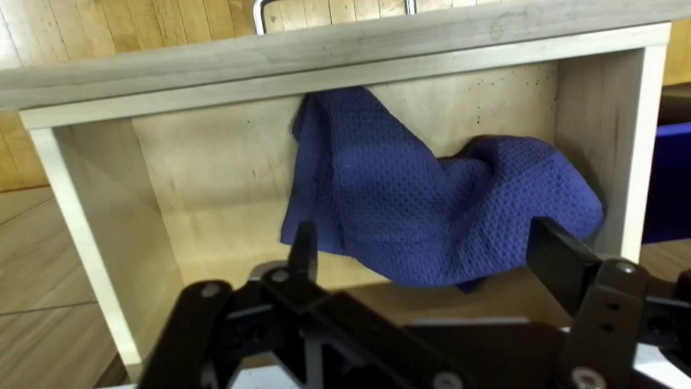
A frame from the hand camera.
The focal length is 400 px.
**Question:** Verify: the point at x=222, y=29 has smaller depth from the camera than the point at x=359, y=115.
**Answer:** no

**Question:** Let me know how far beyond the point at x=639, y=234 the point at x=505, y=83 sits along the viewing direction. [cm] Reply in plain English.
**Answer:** The depth gap between the point at x=639, y=234 and the farther point at x=505, y=83 is 5.8 cm.

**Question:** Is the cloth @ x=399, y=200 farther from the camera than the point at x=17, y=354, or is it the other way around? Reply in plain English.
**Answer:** Looking at the cloth @ x=399, y=200 and the point at x=17, y=354, the one further back is the point at x=17, y=354.

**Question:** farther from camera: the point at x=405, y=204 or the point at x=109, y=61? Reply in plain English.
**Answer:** In terms of distance to the camera, between the point at x=405, y=204 and the point at x=109, y=61 the larger belongs to the point at x=405, y=204.

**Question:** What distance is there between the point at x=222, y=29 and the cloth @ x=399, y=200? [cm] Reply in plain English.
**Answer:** The point at x=222, y=29 and the cloth @ x=399, y=200 are 85.8 cm apart.

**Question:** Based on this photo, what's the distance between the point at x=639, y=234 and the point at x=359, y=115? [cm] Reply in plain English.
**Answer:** The point at x=359, y=115 lies at a distance from the point at x=639, y=234 of about 20.1 cm.

